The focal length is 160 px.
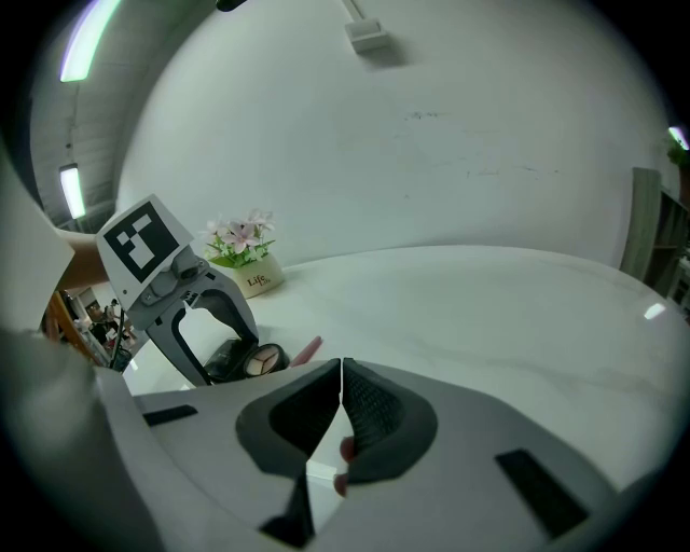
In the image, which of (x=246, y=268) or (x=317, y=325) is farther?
(x=246, y=268)

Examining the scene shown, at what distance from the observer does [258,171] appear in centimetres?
41.0

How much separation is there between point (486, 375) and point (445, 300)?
114 millimetres

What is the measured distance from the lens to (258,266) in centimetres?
34.4

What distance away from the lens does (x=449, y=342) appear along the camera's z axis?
143 mm

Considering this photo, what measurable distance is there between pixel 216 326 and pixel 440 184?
583mm

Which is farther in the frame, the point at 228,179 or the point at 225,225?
the point at 228,179

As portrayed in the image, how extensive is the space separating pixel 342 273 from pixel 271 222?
195mm

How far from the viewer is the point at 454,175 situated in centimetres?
30.1

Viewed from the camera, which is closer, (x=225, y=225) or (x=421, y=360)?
(x=421, y=360)

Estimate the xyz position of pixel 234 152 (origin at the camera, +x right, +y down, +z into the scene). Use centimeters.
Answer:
(-36.4, -41.5, 39.0)

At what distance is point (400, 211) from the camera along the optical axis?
1.242 feet

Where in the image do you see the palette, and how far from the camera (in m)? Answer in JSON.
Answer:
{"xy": [264, 361], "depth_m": 0.155}

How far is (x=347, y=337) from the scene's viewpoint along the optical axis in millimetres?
185

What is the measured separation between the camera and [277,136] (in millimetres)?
347

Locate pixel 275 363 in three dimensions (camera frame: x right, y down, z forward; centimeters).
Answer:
(-7.2, 8.6, 14.8)

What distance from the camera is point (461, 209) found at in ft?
1.092

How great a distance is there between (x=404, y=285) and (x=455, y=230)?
9.82 inches
